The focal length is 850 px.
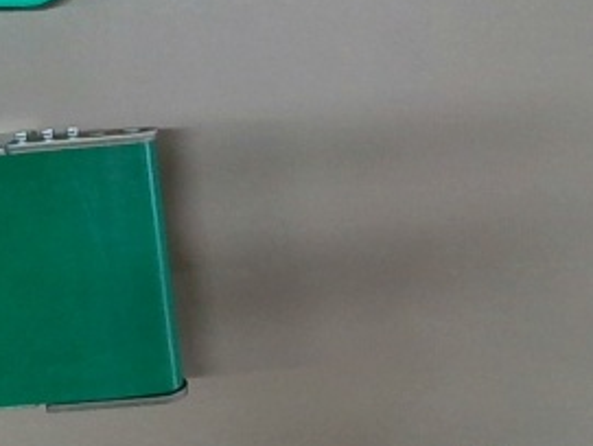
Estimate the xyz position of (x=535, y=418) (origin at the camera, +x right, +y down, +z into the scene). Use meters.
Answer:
(0.162, 0.132, 0.587)

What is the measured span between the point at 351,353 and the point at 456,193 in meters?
0.127

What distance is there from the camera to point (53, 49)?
0.512 m

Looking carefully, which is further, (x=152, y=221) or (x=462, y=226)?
(x=462, y=226)

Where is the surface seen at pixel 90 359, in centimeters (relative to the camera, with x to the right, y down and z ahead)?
(-11.9, 7.9, 49.3)

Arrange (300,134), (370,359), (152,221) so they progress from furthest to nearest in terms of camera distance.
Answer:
(370,359) > (300,134) > (152,221)

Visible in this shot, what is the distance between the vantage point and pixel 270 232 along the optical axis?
546mm

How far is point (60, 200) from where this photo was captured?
467mm

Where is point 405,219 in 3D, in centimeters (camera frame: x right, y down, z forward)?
(7.0, -0.3, 54.7)

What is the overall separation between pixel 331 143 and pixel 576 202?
162 millimetres

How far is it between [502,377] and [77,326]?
28.2cm

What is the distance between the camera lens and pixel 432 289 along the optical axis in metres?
0.560

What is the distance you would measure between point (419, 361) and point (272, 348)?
0.322 ft

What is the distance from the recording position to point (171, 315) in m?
0.496

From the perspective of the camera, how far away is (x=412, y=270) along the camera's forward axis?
556 mm

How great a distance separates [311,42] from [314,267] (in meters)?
0.145

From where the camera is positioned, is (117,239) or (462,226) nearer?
(117,239)

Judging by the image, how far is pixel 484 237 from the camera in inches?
21.71

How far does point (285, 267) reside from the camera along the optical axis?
0.553 metres

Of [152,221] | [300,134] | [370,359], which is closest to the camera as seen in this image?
[152,221]

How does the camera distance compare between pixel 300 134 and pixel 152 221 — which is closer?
pixel 152 221

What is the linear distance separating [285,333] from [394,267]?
0.276ft

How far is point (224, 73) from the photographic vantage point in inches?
20.40
